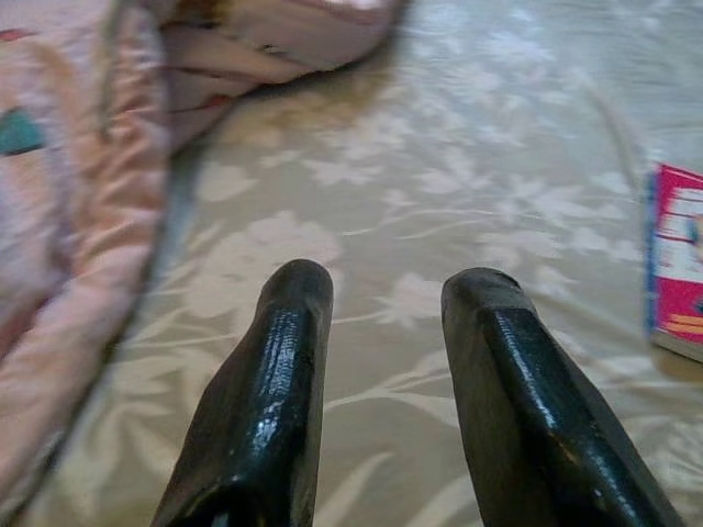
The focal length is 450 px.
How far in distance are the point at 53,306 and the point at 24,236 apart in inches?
1.76

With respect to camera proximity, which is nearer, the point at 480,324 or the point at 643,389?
the point at 480,324

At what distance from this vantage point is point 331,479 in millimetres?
215

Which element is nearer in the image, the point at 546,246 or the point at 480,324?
the point at 480,324

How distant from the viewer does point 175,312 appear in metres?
0.263

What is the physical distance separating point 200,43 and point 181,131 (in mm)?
74

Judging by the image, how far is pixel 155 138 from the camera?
29.1 cm

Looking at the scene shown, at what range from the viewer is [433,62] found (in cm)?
46.7

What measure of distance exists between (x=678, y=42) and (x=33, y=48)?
66.9 cm

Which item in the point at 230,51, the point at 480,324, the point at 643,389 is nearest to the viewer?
the point at 480,324

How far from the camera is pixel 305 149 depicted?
36.6cm

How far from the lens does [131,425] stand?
0.222 m

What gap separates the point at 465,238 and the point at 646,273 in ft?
0.404

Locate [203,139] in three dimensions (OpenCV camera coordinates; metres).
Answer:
(-0.128, -0.106, 0.364)

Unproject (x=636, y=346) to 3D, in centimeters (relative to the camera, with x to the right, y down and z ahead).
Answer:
(16.7, 4.7, 26.4)

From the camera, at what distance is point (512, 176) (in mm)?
360

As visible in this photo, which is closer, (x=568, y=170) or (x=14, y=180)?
(x=14, y=180)

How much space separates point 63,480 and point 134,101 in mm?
224

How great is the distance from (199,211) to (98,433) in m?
0.158

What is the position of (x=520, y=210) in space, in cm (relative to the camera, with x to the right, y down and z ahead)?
(12.4, -4.4, 33.6)

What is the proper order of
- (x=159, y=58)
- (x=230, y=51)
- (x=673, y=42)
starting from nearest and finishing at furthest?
(x=159, y=58)
(x=230, y=51)
(x=673, y=42)

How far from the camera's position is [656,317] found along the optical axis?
0.852 feet

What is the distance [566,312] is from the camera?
27.8 centimetres
